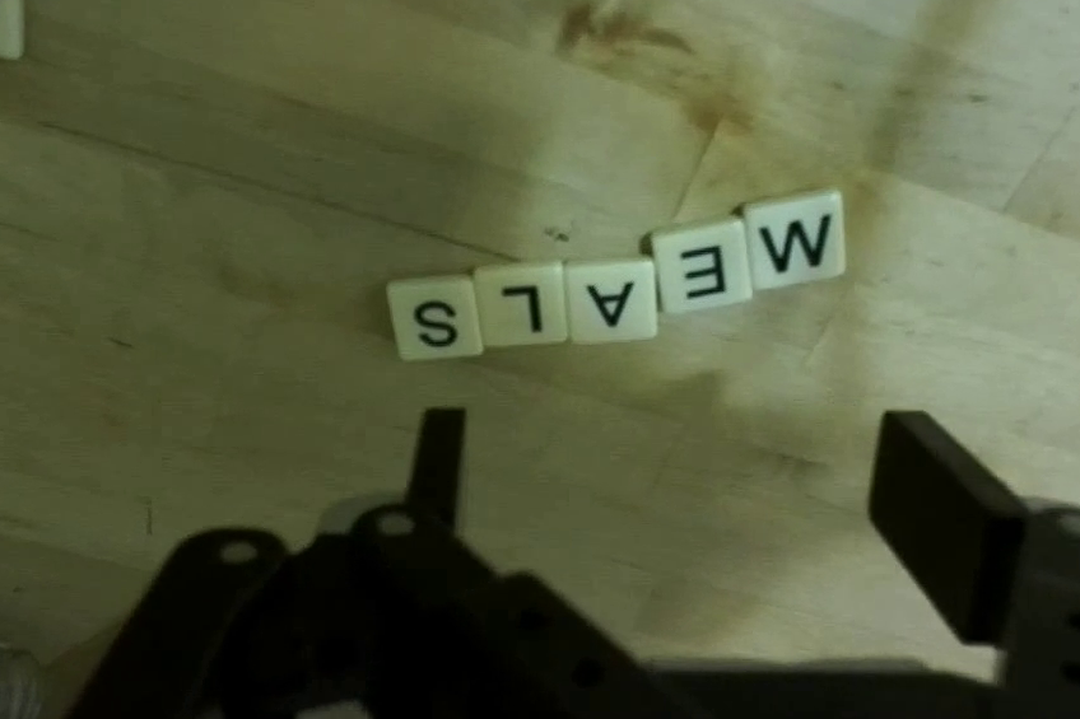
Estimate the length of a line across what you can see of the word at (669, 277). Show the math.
Real span ≈ 9.5 cm
Edges: (394, 337), (844, 239)
Span in pixels = sqrt((844 - 394)^2 + (337 - 239)^2) = 461 px
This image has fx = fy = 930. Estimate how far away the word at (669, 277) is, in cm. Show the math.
Depth = focal length * real span / span in pixels = 930 * 9.5 / 461 = 19.2 cm
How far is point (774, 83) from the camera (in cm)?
17.3
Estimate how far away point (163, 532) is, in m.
0.242
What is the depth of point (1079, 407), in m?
0.211
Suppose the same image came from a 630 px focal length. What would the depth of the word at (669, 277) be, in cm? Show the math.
Depth = focal length * real span / span in pixels = 630 * 9.5 / 461 = 13.0 cm
